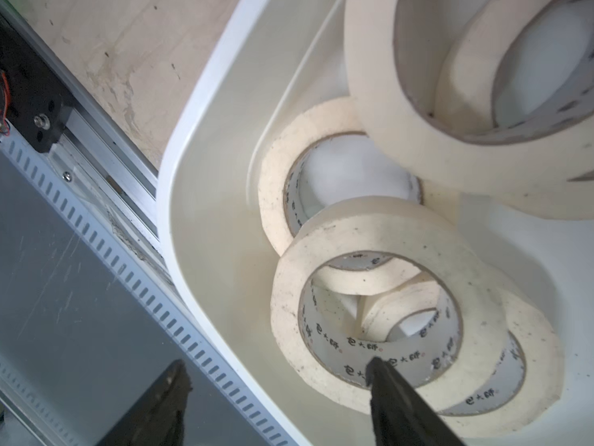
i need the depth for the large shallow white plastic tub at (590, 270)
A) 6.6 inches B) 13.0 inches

A

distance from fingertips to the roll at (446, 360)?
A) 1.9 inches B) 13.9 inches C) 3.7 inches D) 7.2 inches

C

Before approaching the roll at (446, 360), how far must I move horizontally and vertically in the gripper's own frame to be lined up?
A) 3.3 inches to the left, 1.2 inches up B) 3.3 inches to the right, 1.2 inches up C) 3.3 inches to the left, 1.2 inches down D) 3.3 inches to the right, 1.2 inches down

D

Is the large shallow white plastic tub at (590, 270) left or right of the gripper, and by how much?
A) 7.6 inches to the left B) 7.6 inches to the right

B

